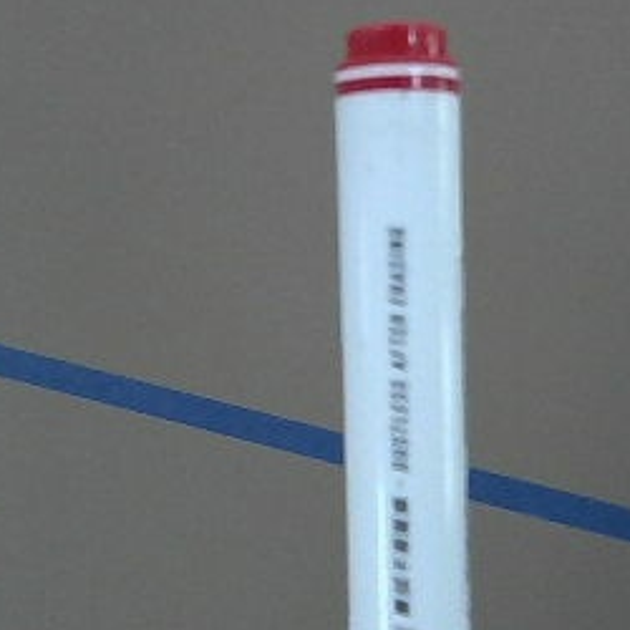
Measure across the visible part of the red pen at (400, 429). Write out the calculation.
Physical span ≈ 1.4 cm
Endpoints: (343, 431), (464, 428)
Apparent span = √((464 - 343)² + (431 - 428)²) = 121 px
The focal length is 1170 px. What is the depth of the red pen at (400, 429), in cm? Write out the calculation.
Distance from the camera = focal length · physical span / apparent span = 1170 · 1.4 / 121 = 13.5 cm
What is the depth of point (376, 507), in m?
0.13
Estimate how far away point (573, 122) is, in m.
0.35
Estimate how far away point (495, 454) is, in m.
0.36
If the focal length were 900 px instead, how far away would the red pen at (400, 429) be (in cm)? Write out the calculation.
Distance from the camera = focal length · physical span / apparent span = 900 · 1.4 / 121 = 10.4 cm
